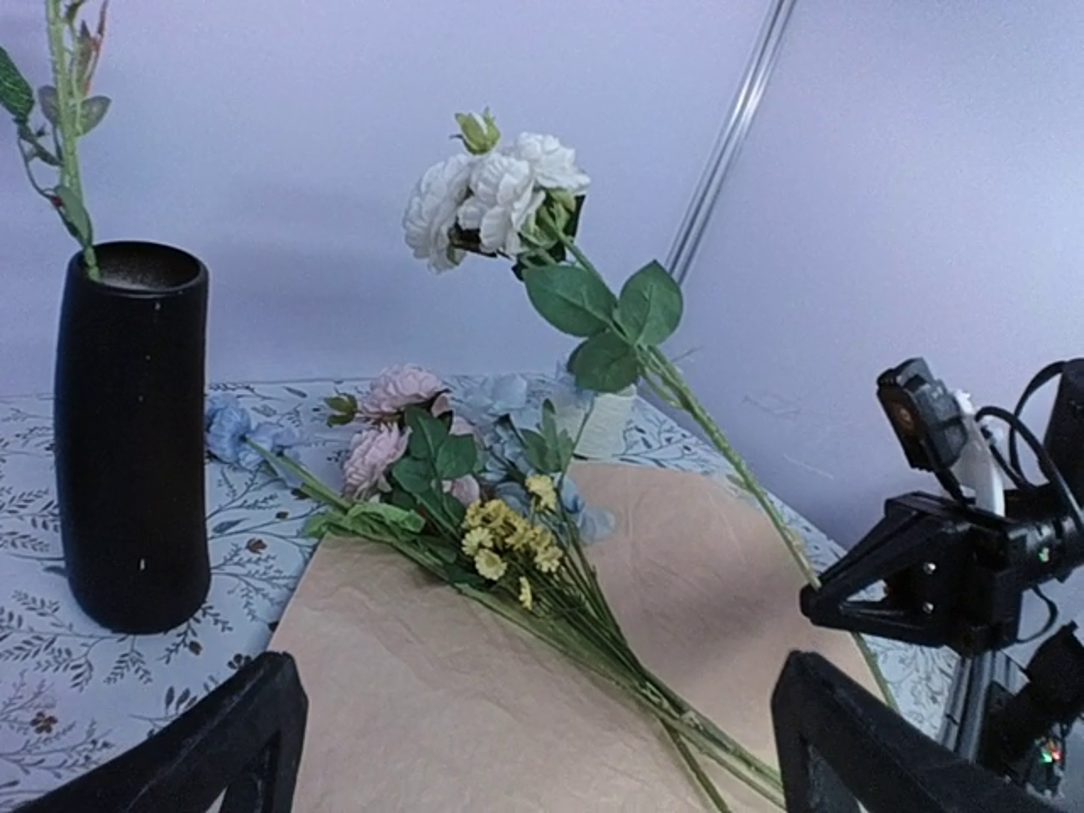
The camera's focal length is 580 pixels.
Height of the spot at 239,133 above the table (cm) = 25.1
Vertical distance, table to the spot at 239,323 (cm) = 6.7
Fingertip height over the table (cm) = 22.4
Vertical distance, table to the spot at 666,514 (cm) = 2.3
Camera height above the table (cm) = 30.5
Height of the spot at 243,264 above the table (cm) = 12.9
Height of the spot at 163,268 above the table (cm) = 20.3
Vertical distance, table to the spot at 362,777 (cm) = 0.0
